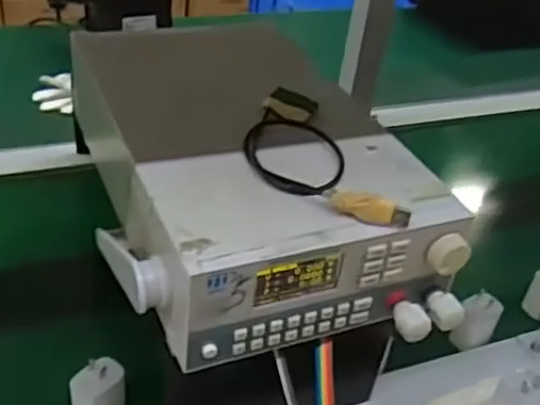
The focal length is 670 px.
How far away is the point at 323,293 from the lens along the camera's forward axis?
45.6 cm

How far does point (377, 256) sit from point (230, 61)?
31.2 centimetres

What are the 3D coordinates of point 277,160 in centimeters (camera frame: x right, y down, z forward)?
(0.5, -3.1, 49.0)

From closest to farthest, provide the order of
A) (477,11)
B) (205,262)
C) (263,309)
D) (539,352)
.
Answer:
(205,262) < (263,309) < (539,352) < (477,11)

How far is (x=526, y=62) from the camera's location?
1.333 meters

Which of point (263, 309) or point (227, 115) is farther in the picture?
point (227, 115)

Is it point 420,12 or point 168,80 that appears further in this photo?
point 420,12

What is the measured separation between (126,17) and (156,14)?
0.044 metres

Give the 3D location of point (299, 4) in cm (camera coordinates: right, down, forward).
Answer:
(7.6, -50.1, 170.5)

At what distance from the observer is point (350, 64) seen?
912 mm

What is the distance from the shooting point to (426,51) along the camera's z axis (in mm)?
1432

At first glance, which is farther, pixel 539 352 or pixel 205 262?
pixel 539 352

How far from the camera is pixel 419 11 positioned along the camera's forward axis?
4.621ft

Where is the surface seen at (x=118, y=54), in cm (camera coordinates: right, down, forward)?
(-14.8, -14.5, 66.0)

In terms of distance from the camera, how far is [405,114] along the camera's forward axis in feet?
3.276

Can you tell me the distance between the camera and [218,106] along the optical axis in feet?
2.269

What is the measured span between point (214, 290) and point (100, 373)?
0.170 m

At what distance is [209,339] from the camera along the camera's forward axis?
0.435m

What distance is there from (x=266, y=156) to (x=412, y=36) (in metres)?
1.042

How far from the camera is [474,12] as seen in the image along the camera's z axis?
1.338m

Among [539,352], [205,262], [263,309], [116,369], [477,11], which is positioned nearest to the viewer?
[205,262]

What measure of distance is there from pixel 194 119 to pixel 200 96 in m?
0.025

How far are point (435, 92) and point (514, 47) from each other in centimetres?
18.5
